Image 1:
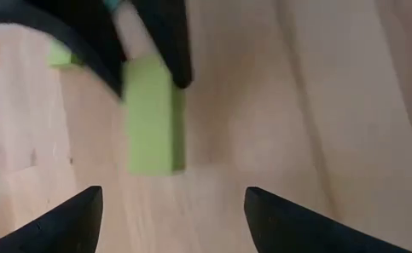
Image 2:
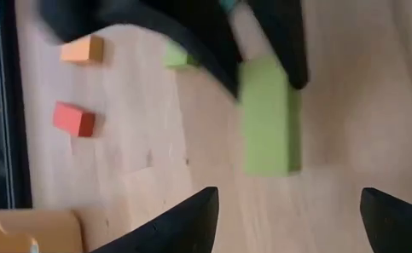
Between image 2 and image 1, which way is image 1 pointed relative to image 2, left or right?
right
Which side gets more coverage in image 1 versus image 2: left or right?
right
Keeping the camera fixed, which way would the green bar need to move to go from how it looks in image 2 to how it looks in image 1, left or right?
left
